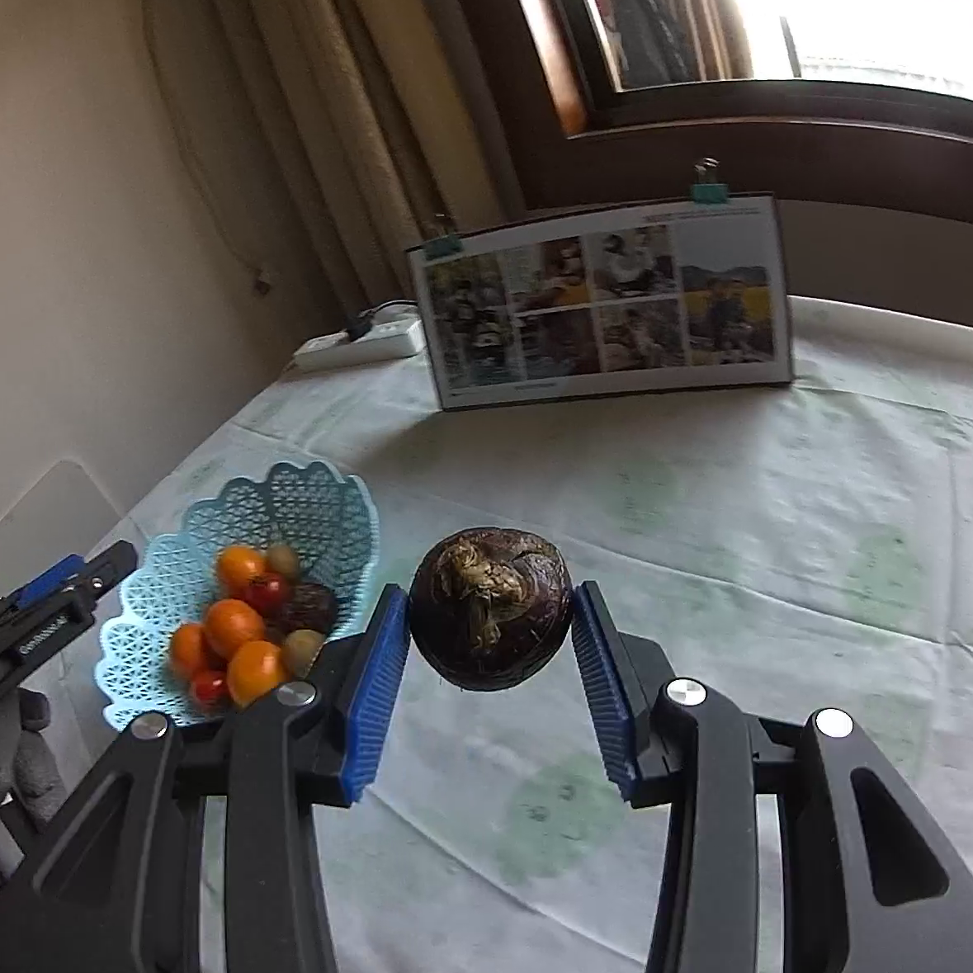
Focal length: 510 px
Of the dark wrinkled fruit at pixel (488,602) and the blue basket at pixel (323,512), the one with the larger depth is the blue basket.
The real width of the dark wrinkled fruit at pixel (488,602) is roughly 1.5 inches.
